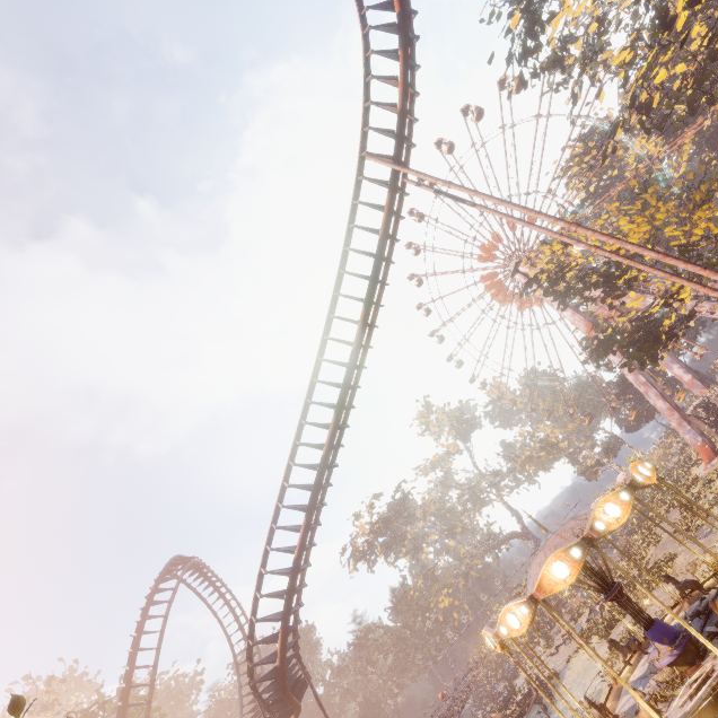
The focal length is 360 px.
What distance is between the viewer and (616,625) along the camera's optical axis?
22541mm

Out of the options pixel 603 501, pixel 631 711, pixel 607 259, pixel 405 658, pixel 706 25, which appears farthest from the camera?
pixel 405 658

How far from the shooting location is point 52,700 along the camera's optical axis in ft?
90.5

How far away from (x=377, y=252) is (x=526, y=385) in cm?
7405

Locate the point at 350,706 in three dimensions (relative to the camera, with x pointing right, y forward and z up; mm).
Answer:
(-1584, 70110, -67001)

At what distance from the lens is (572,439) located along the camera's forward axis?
71.7 metres

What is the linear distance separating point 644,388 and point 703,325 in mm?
20185

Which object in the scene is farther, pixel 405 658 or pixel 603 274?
pixel 405 658

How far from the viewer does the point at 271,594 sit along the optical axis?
14.9m

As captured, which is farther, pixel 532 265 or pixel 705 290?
pixel 532 265

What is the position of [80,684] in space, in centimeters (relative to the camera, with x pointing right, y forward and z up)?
(-4516, 5909, -5284)

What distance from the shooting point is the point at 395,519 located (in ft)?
166

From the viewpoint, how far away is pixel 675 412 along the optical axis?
35777 millimetres

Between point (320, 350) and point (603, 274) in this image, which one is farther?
point (603, 274)

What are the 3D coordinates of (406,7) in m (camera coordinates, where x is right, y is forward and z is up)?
(1.75, 13.02, 12.75)

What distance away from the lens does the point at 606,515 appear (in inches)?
367

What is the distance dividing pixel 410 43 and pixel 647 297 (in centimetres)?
3400

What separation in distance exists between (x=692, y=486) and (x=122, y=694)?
4622 centimetres

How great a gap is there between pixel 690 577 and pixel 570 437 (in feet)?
209

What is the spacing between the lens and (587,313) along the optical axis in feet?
180

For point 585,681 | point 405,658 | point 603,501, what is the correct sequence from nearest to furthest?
1. point 603,501
2. point 585,681
3. point 405,658

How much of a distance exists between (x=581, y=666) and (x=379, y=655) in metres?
72.2

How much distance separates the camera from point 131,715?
26.4m
